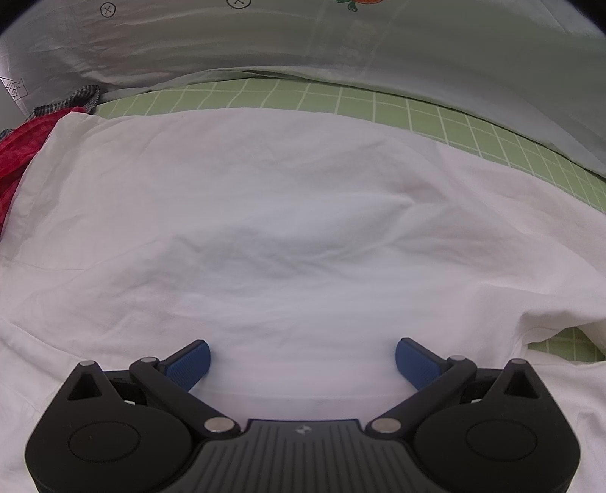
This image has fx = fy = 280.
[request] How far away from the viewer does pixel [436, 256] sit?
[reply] 6.7 inches
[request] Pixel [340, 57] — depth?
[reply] 9.3 inches
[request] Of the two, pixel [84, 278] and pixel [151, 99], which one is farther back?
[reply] pixel [151, 99]
